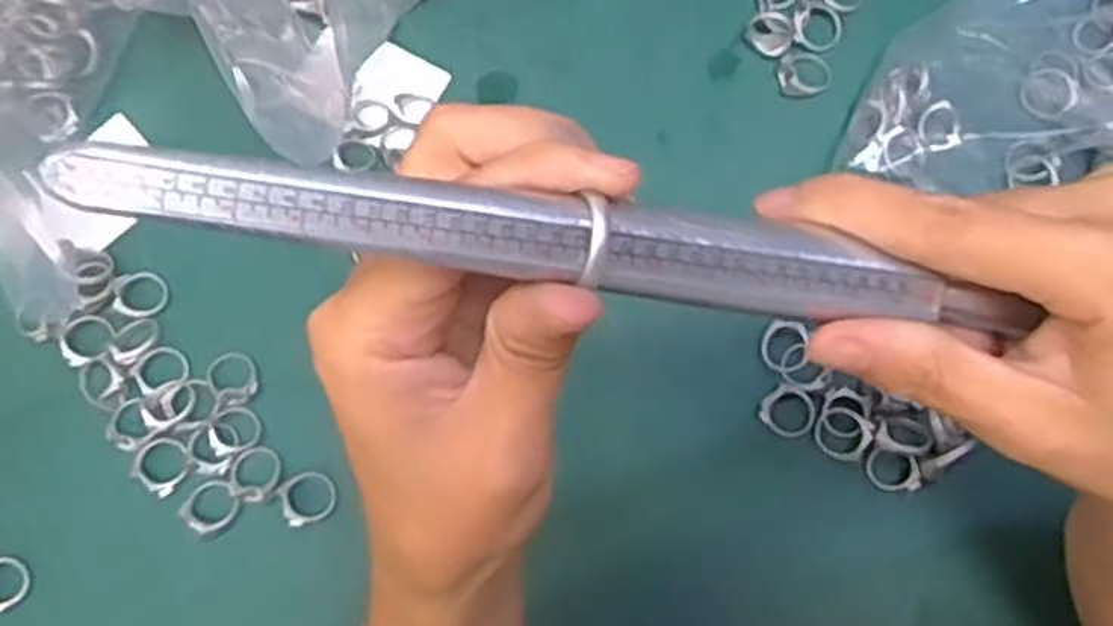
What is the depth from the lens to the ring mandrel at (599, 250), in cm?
20.8
